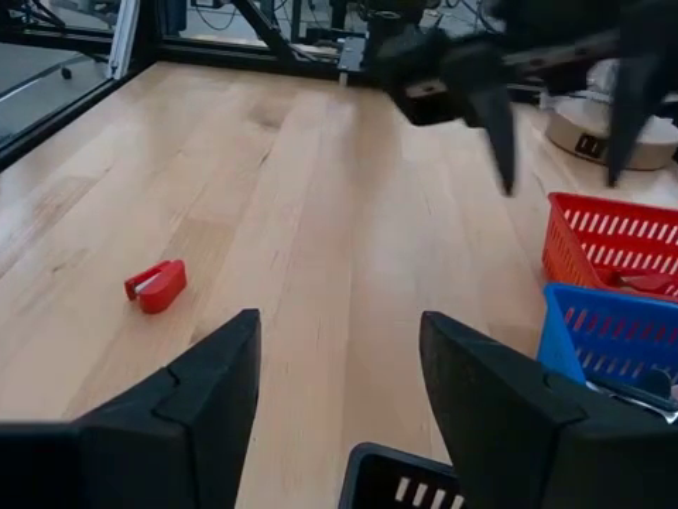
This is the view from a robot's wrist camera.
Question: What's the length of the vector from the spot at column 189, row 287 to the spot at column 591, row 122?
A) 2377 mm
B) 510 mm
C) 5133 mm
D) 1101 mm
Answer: B)

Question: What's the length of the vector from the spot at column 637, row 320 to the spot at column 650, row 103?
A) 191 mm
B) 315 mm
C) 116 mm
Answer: C)

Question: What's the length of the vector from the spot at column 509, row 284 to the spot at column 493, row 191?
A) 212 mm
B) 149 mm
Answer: B)

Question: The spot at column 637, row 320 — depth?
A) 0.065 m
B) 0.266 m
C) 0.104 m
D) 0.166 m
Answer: B)

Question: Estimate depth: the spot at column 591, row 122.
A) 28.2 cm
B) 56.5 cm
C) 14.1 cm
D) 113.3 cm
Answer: B)

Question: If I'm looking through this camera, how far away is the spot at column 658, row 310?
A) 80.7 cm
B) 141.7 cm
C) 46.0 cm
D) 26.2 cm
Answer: D)

